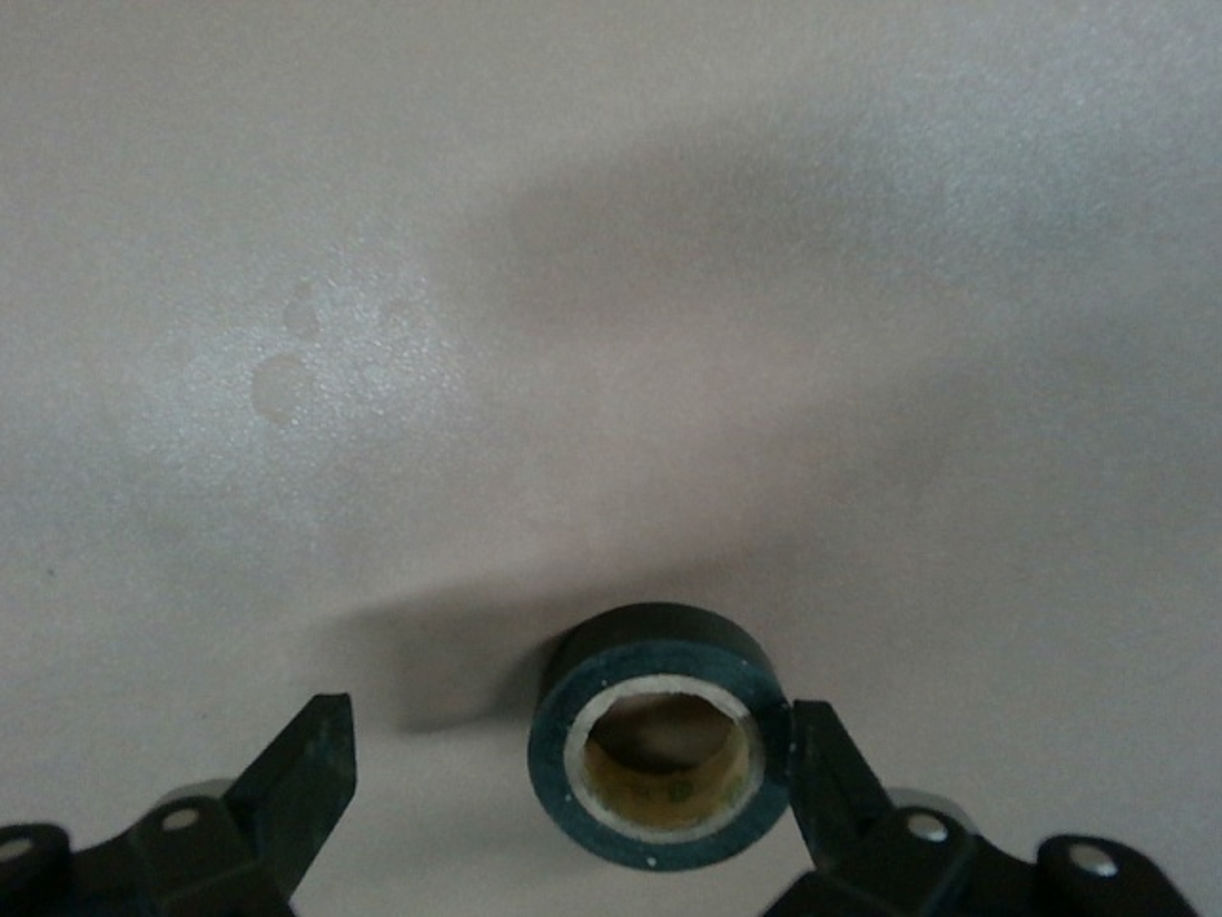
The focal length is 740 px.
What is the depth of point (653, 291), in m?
0.142
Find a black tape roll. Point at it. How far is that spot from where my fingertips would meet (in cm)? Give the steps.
Where the fingertips would meet: pixel (570, 746), depth ≈ 16.4 cm
Black tape roll: pixel (669, 810), depth ≈ 15.5 cm
Ahead = object depth - fingertip depth = 15.5 - 16.4 = -0.9 cm
Right of the fingertips ≈ 2.1 cm
Down from the fingertips ≈ 1.0 cm
Straight-line distance = √(ahead² + right² + down²) = √((-0.9)² + 2.1² + 1.0²) = 2.5 cm
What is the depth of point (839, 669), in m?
0.158
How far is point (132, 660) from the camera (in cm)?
16.0
